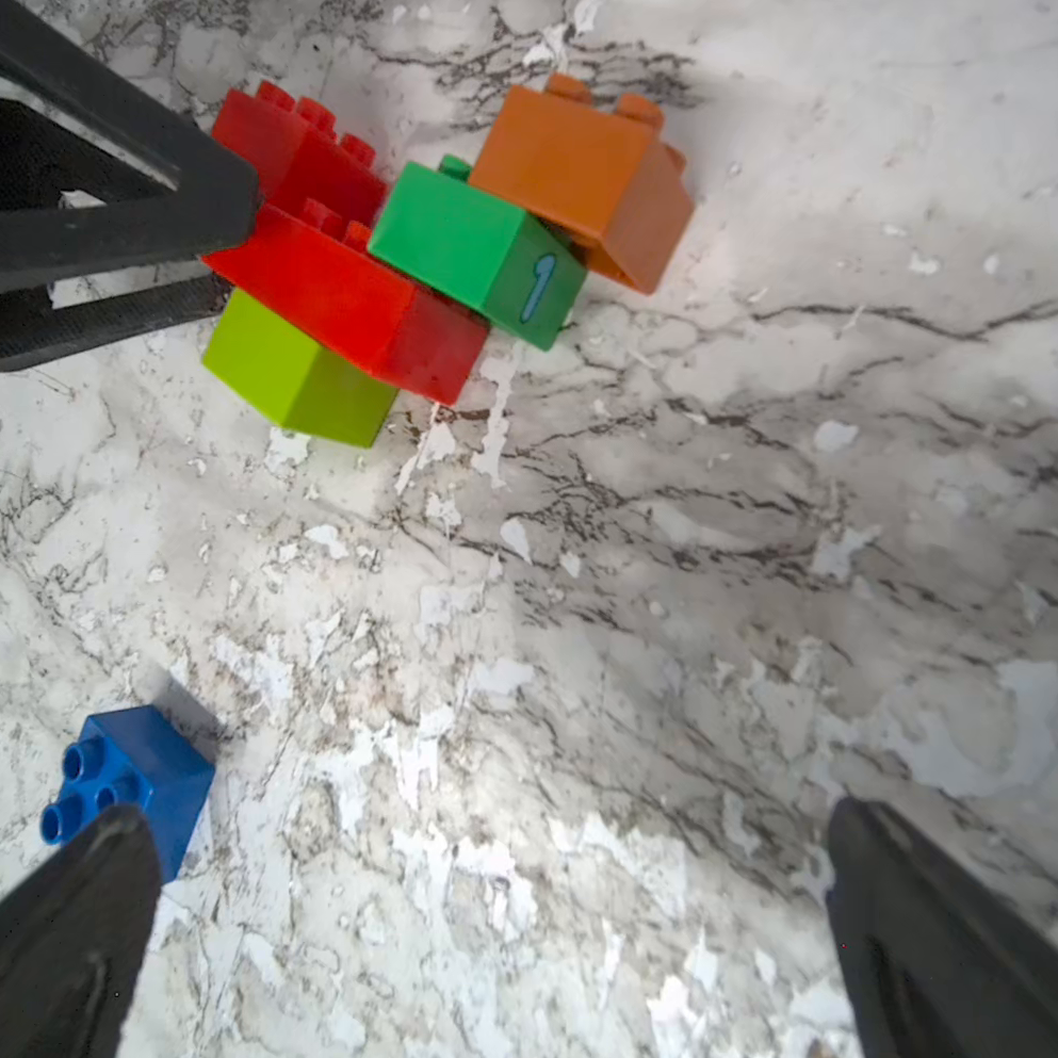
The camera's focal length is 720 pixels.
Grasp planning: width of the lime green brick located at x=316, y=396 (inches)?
0.7
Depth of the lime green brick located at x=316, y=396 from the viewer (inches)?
6.1
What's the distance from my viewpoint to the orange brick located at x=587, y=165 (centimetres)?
12.6
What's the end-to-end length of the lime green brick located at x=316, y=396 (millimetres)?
43
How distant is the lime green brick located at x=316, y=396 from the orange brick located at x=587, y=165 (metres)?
0.072
